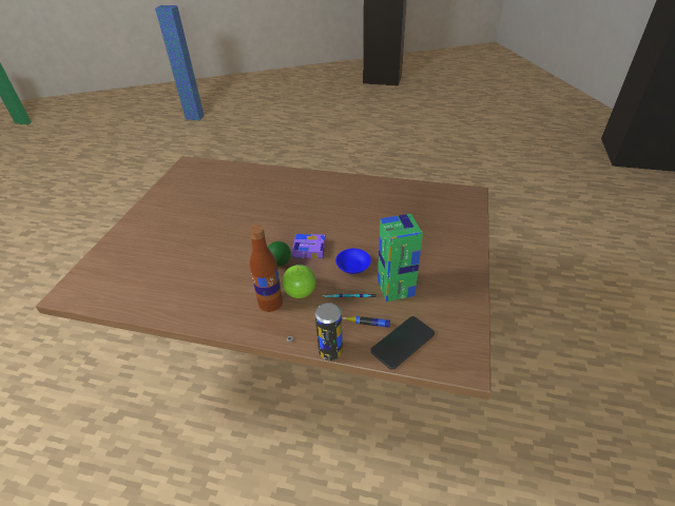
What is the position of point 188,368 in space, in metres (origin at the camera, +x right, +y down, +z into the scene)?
(-0.567, 0.439, 1.689)

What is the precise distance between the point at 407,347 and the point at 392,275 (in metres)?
0.17

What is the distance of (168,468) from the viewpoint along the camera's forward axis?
1.41m

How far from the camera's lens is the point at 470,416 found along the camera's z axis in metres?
1.51

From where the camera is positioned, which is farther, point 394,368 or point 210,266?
point 210,266

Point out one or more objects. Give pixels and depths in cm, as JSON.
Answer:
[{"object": "phone", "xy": [402, 343], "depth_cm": 97.9}, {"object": "box", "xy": [308, 246], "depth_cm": 120.3}, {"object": "bowl", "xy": [352, 260], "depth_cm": 118.7}, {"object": "ball", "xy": [281, 252], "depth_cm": 114.2}]

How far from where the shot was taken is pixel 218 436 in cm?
148.6

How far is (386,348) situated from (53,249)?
79.01 inches

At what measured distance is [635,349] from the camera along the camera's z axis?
1.69m

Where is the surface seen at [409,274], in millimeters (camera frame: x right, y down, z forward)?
(168, 50, 1035)

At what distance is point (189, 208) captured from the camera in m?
1.40

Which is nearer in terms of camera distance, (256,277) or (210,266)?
(256,277)

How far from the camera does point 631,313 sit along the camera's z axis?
5.975 feet

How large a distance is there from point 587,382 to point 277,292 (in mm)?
1234

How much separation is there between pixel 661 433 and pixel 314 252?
4.233ft

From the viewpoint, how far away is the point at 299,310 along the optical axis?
3.506ft

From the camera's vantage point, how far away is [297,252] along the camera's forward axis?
1195 millimetres

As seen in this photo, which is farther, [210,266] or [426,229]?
[426,229]
